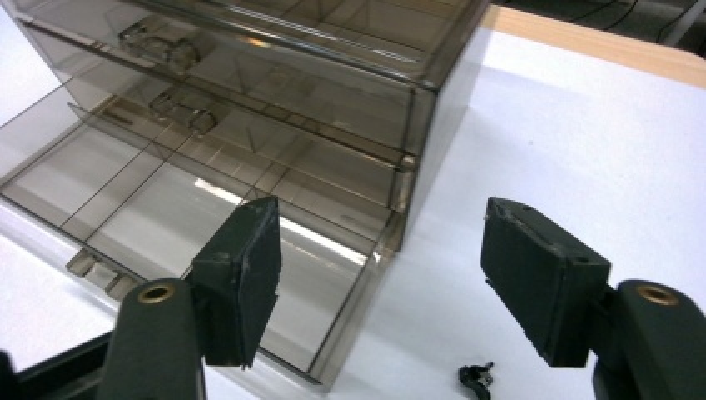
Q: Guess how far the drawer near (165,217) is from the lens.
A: About 202 millimetres.
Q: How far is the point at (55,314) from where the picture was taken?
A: It's about 171 millimetres away.
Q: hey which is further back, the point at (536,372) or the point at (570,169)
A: the point at (570,169)
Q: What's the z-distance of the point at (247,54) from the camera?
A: It's about 136 millimetres away.
